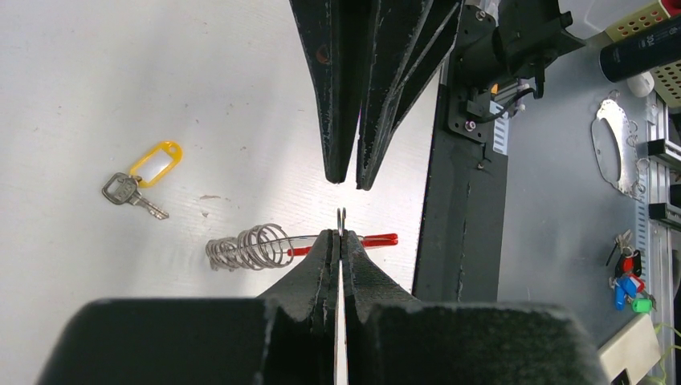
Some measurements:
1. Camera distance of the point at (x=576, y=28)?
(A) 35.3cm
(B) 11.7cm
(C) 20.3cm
(A) 35.3cm
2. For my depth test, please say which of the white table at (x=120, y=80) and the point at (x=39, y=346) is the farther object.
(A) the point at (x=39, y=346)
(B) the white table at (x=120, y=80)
(B) the white table at (x=120, y=80)
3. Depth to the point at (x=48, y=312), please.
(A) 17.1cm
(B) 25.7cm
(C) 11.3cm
(B) 25.7cm
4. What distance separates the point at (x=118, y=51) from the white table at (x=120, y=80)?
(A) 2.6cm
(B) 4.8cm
(A) 2.6cm
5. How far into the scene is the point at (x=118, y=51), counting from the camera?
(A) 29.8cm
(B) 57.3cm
(A) 29.8cm
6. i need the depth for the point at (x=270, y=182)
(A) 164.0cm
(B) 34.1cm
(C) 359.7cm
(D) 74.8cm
(B) 34.1cm
